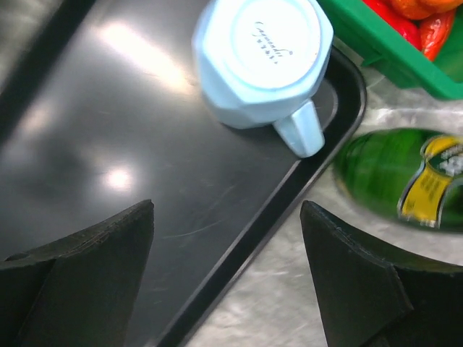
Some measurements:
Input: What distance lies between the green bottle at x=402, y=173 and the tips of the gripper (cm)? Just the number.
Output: 10.2
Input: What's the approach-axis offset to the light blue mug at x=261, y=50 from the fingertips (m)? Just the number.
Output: 0.046
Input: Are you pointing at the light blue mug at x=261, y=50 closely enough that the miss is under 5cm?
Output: no
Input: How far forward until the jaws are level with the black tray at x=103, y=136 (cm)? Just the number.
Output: 9.4
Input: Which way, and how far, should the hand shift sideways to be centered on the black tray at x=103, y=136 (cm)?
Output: left: 10.8
